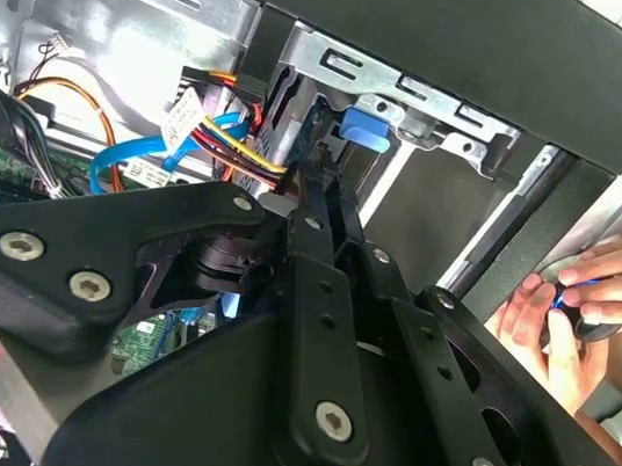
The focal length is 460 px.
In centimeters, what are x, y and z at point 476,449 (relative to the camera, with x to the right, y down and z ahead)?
(2.5, 3.3, 7.1)

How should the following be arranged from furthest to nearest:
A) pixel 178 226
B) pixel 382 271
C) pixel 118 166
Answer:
1. pixel 118 166
2. pixel 382 271
3. pixel 178 226

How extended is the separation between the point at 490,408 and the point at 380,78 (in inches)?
3.56

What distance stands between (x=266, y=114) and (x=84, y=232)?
147 mm

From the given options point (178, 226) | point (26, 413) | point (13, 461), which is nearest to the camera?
point (26, 413)

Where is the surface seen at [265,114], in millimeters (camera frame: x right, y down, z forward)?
(-21, -55, 211)

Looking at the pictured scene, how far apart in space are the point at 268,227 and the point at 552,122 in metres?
0.096

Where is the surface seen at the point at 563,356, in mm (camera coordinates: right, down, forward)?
(208, 102, 392)

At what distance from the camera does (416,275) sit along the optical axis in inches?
8.59

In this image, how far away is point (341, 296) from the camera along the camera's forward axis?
92 mm

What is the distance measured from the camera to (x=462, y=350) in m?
0.110

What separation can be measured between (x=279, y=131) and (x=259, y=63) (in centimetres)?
4.8

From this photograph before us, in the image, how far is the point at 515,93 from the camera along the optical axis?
137 millimetres

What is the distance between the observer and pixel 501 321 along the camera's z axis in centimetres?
43.6

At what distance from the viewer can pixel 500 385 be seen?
102 millimetres

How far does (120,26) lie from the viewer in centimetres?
26.3

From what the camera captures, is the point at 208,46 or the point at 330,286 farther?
the point at 208,46

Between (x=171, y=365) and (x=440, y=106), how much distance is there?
0.111 meters

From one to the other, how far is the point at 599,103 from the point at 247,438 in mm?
143

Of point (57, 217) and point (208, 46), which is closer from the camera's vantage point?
point (57, 217)

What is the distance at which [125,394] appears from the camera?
0.060 m

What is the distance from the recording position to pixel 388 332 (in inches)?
3.87

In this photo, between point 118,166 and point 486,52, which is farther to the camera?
point 118,166
